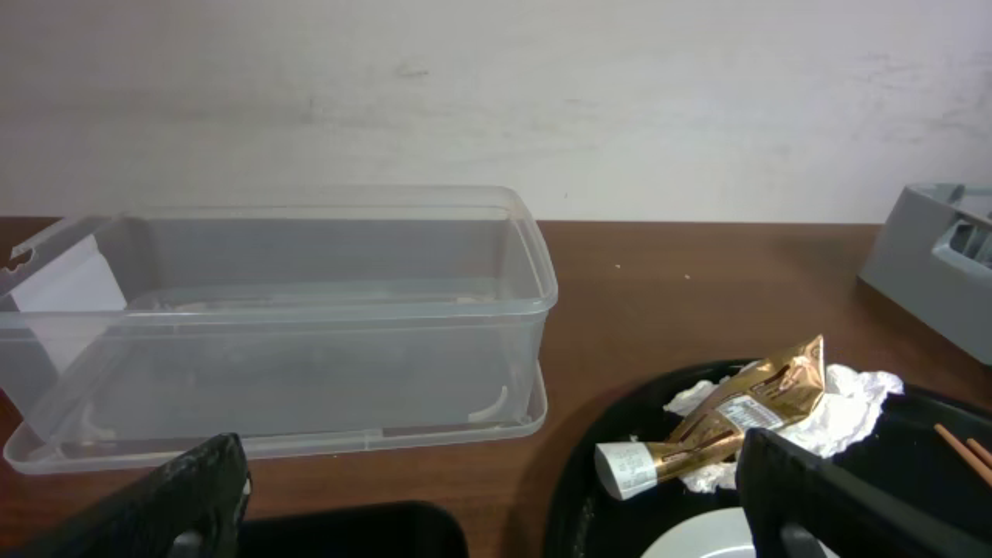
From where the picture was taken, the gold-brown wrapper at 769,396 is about 302mm away.
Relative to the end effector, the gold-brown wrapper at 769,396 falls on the right.
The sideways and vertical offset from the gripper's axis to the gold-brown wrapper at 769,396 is 166mm to the right and 124mm down.
